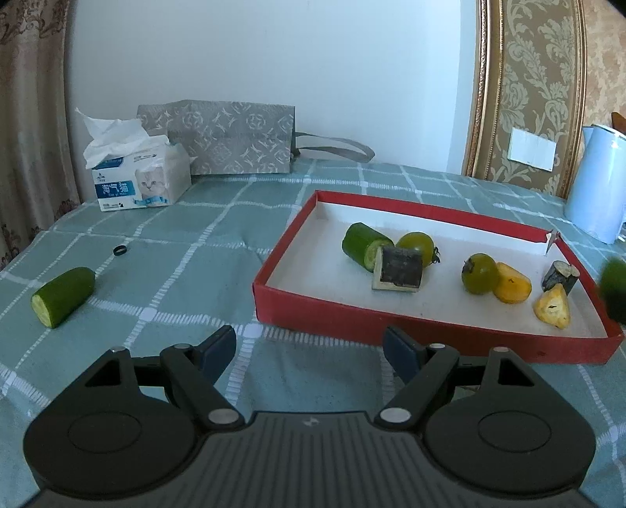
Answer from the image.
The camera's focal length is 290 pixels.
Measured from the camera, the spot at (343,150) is 572 millimetres away.
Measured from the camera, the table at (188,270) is 248 millimetres away.
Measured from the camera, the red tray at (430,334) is 165 millimetres away.
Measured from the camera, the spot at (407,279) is 212 millimetres away.
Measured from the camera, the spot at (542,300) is 197 millimetres away.
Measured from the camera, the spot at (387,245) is 236 millimetres away.
